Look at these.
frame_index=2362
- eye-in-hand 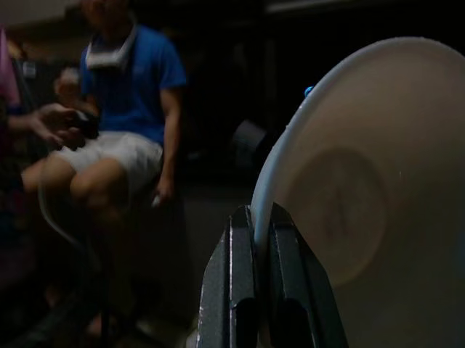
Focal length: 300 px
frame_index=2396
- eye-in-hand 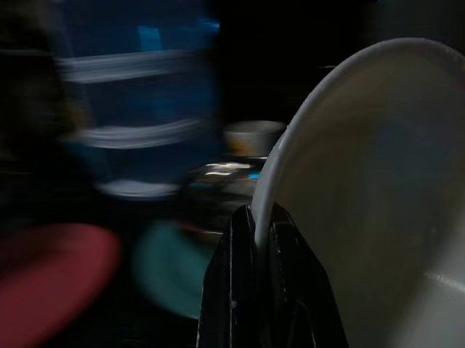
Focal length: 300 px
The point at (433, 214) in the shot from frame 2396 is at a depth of 15.0 centimetres.
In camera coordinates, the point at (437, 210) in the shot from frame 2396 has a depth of 14.9 centimetres.
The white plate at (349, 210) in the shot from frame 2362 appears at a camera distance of 14.6 centimetres.
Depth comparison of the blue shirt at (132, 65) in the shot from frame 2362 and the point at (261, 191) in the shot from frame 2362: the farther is the blue shirt at (132, 65) in the shot from frame 2362.
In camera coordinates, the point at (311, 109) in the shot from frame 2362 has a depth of 8.1 centimetres.
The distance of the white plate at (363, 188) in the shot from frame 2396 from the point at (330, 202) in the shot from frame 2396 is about 2.0 centimetres.
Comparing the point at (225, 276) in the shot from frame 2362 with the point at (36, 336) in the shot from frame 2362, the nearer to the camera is the point at (225, 276) in the shot from frame 2362.
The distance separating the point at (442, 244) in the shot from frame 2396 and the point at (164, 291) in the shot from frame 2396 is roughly 22.7 centimetres.
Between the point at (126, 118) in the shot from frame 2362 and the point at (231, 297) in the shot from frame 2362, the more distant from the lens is the point at (126, 118) in the shot from frame 2362.
